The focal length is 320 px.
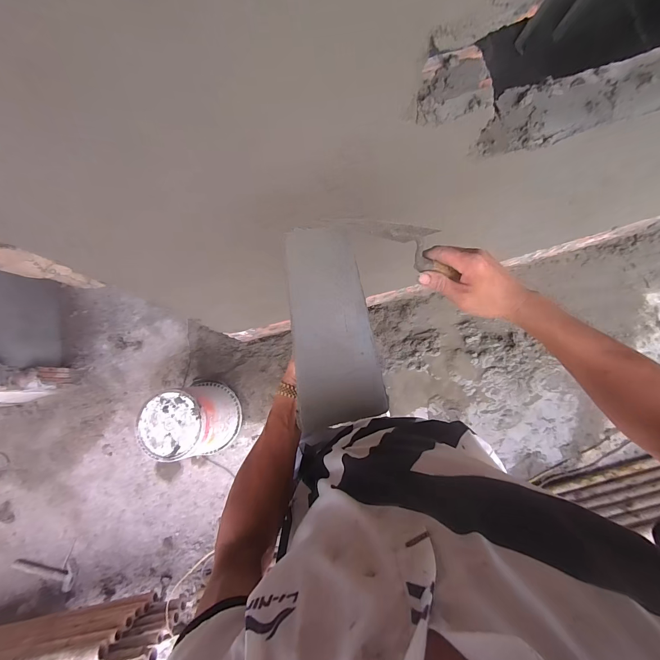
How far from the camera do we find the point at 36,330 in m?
1.48

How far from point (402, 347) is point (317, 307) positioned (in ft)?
3.63

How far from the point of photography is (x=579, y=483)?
126.0 centimetres

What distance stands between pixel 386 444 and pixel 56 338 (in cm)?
173.4

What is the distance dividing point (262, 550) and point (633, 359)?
0.45 m

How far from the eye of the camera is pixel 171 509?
1402mm

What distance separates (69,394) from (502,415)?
1928 mm

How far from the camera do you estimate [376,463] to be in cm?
38.9

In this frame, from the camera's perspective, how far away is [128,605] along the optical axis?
46.77 inches

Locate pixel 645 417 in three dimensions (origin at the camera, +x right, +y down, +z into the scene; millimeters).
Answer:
(329, 91, 337)

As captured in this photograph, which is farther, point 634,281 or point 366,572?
point 634,281

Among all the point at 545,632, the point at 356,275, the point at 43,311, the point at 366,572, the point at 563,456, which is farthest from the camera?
the point at 43,311

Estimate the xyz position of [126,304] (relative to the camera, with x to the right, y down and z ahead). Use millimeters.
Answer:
(-1014, -127, 1607)

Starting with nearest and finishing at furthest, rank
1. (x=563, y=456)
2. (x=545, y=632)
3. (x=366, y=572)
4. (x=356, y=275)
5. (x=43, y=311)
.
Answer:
(x=545, y=632) → (x=366, y=572) → (x=356, y=275) → (x=563, y=456) → (x=43, y=311)

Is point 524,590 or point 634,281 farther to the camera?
point 634,281

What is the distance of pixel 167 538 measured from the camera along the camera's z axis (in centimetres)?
138.5

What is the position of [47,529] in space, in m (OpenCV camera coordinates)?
(-1.269, 0.898, 1.451)

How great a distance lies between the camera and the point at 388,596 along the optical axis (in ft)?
0.67

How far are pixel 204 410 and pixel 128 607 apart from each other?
763 millimetres

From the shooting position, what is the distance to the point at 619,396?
0.35m

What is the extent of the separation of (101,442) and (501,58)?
9.158 feet

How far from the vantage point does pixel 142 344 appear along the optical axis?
1582 millimetres

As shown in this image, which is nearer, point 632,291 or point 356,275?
point 356,275
